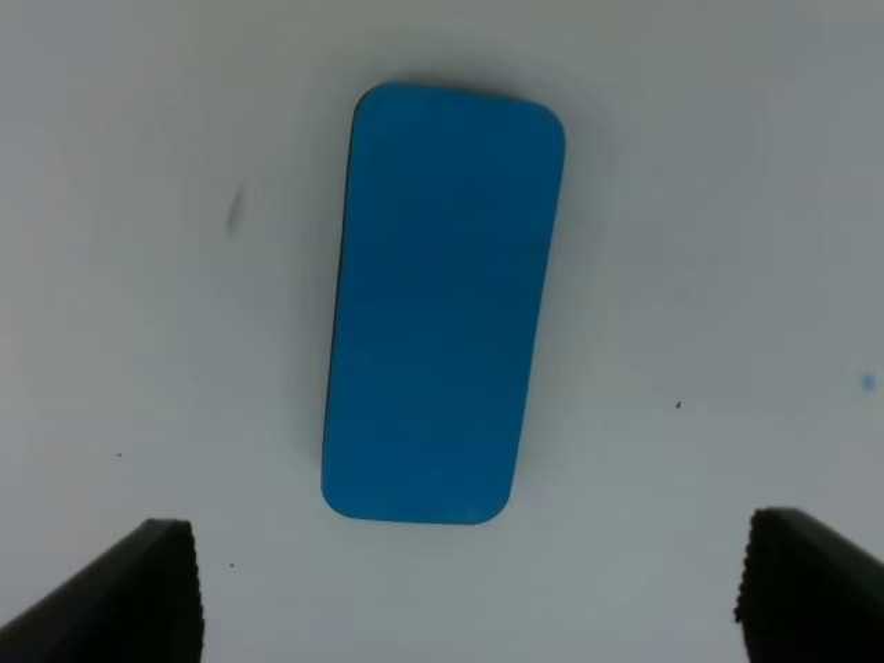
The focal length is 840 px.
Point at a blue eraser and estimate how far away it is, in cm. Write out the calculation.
Position in the image: (442, 305)
Edges: (421, 523), (462, 91)
Span in pixels = sqrt((462 - 421)^2 + (523 - 91)^2) = 434 px
True span: about 10.5 cm
Depth = focal length * true span / span in pixels = 840 * 10.5 / 434 = 20.3 cm
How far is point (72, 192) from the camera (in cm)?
19.3
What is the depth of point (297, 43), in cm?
19.1
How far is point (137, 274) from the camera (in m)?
0.200
